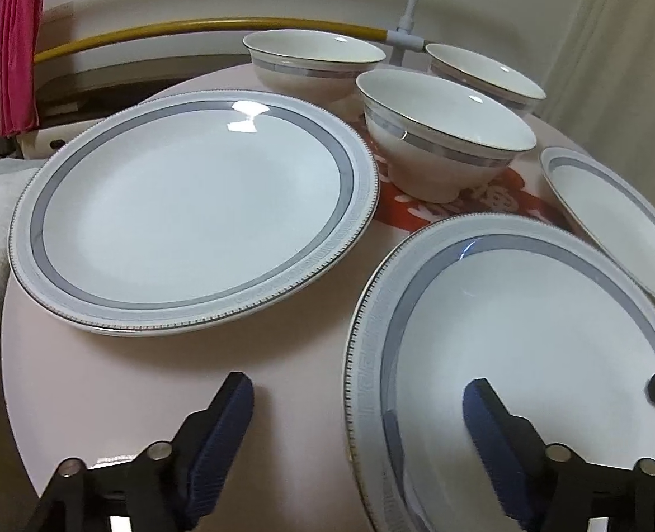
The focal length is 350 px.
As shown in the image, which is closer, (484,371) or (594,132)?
(484,371)

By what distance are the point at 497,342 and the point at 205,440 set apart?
126 mm

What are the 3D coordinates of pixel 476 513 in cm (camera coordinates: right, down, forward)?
(5.0, 8.6, 9.2)

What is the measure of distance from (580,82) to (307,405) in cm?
159.6

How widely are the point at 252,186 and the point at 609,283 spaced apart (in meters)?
0.215

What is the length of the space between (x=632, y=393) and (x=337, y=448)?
163 millimetres

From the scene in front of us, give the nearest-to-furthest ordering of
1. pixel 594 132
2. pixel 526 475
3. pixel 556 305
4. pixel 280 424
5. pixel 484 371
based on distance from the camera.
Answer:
pixel 526 475
pixel 280 424
pixel 484 371
pixel 556 305
pixel 594 132

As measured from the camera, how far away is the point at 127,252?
152mm

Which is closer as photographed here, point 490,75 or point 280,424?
point 280,424

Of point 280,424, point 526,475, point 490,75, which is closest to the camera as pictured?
point 526,475

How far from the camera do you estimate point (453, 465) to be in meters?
0.105

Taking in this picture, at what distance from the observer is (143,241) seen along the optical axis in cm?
15.8

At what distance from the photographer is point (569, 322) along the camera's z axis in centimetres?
15.3

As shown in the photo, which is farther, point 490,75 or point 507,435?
point 490,75

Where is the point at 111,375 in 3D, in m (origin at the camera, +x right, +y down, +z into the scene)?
(-0.085, 0.040, 0.113)

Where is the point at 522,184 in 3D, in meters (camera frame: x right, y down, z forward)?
(0.160, -0.072, 0.257)

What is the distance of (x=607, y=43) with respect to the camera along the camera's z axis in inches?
32.65

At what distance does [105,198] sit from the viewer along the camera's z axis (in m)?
0.170

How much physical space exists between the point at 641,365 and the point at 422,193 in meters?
0.172

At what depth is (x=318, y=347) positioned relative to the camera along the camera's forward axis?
136 mm

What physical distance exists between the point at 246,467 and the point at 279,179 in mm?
151

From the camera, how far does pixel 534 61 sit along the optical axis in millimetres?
1268

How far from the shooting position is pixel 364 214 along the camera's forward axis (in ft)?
0.504
